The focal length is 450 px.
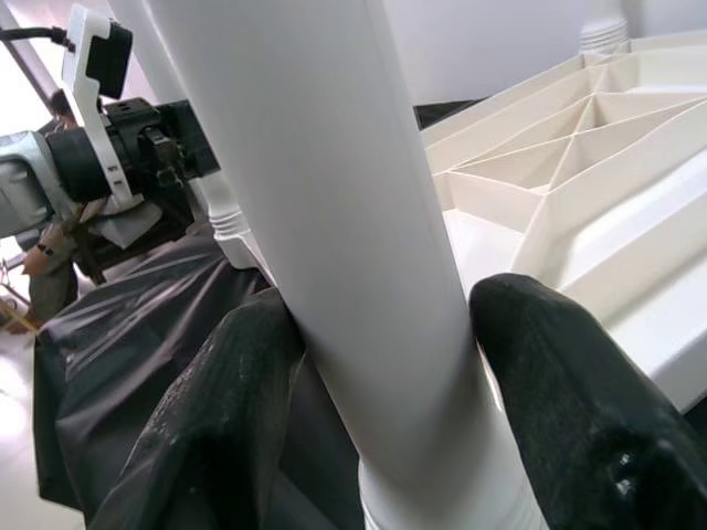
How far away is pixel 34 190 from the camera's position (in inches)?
10.78

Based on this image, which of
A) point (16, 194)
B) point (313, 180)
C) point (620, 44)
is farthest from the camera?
point (620, 44)

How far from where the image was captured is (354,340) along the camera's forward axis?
80 millimetres

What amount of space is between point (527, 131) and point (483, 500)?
1.231ft

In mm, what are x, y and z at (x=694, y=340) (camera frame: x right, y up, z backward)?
(111, -27, -145)

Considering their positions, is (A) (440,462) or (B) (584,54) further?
(B) (584,54)

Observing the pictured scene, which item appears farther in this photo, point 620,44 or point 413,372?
point 620,44

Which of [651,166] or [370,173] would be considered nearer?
[370,173]

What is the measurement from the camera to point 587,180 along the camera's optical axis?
26.8 cm

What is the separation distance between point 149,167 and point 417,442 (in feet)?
0.911

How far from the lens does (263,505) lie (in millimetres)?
67

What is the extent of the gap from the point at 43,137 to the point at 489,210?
29.4 centimetres

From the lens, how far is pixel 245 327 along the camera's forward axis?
0.075m

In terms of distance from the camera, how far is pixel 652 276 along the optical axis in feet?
0.643

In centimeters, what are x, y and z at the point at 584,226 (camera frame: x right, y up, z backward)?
(13.7, 1.9, -26.4)

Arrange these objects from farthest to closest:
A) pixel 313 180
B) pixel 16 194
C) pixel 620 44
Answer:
pixel 620 44, pixel 16 194, pixel 313 180

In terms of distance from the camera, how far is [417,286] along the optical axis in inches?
3.10

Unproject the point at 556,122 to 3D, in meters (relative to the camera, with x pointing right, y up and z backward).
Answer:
(0.188, 0.127, -0.412)

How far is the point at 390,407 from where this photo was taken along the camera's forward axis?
0.280 feet

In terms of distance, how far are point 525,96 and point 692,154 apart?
20.9 cm

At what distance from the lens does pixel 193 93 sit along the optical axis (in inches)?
2.82

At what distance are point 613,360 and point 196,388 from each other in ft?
0.191
